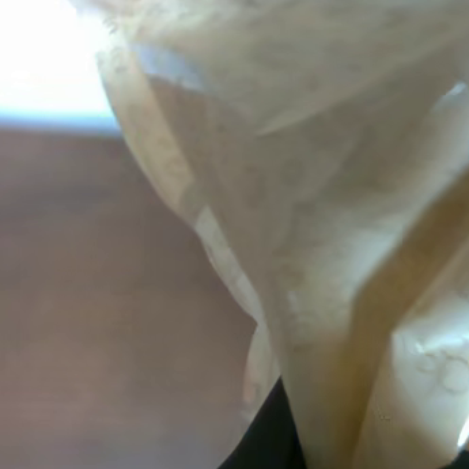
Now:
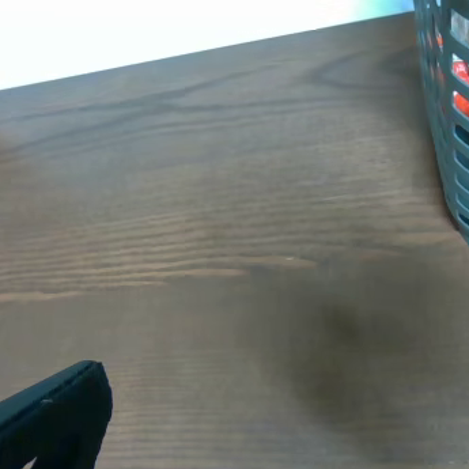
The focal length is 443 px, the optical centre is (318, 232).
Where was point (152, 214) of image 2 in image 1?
[80, 337]
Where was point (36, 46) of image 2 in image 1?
out of view
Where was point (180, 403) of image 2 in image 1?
out of view
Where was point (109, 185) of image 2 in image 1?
[29, 286]
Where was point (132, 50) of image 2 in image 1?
[66, 99]
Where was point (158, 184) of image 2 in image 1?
[88, 298]
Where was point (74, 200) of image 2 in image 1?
out of view
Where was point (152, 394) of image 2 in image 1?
out of view
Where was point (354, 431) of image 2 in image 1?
out of view
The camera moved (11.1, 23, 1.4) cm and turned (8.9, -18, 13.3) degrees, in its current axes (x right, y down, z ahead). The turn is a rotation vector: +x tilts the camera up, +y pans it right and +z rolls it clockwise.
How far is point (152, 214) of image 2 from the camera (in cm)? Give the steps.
Match in image 1: (80, 337)
Lens distortion: small
With the camera's turn undone = (80, 337) rotated by (-8.9, 18, -13.3) degrees = (265, 433)
Parallax in y = 433 - 214 = 219 px
Pixels from centre = 433 - 232 = 201 px
Depth = (focal length · move down - pixels from centre · move ahead) / parallax = (443 · 23 - 201 · 1.4) / 219 = (10189 - 281.4) / 219 = 9907.6 / 219 = 45.2 cm
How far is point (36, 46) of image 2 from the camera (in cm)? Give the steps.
Match in image 1: out of view, so can't triangulate
Depth by eye ≈ 58.9 cm
